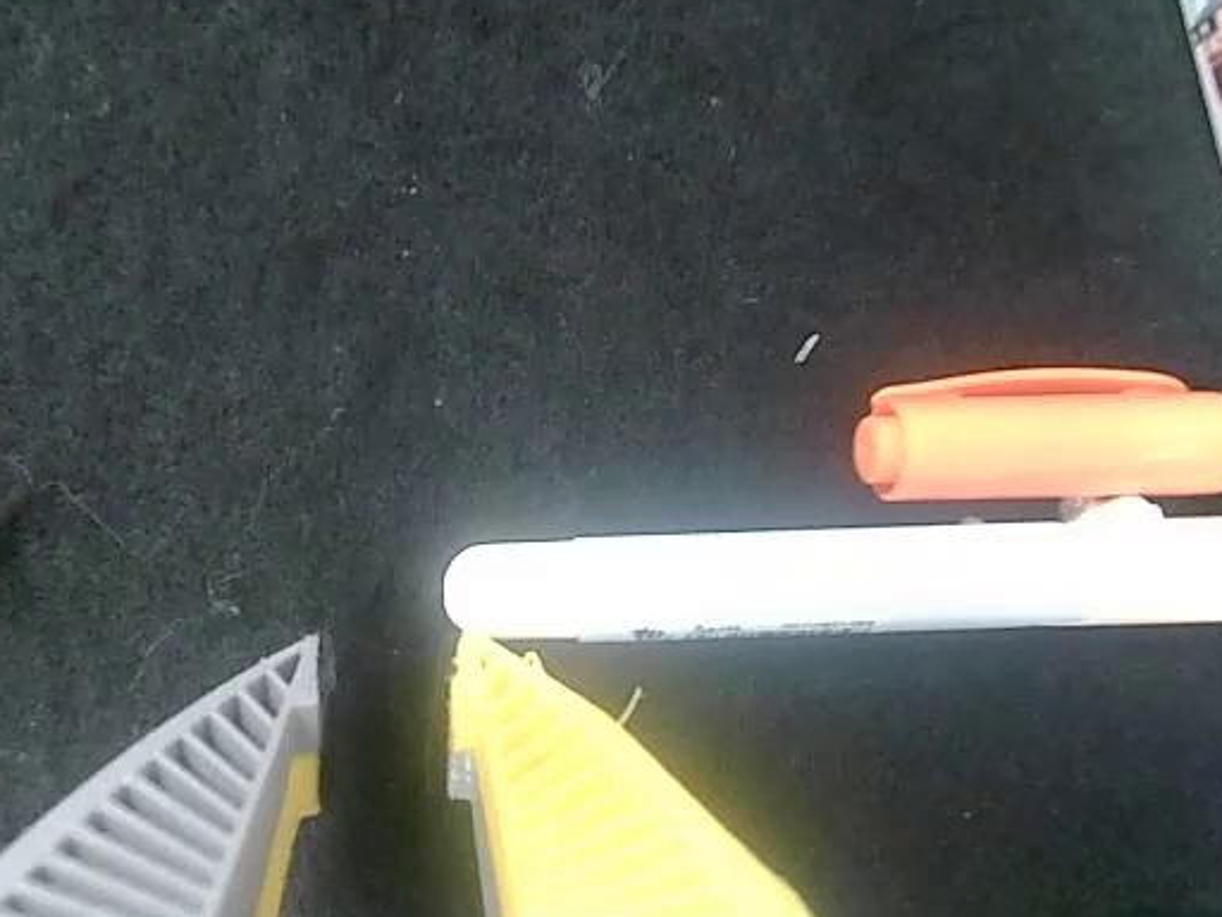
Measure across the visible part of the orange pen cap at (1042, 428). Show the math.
Physical size ≈ 1.7 cm
Endpoints: (1042, 368), (1042, 497)
Size in the image = 497 - 368 = 129 px
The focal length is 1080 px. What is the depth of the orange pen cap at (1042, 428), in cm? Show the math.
Distance from the camera = focal length · physical size / size in the image = 1080 · 1.7 / 129 = 14.2 cm
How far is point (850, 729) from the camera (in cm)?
15.3
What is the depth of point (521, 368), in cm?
17.0
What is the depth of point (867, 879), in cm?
14.9
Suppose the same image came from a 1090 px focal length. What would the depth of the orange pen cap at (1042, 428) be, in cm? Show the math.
Distance from the camera = focal length · physical size / size in the image = 1090 · 1.7 / 129 = 14.4 cm
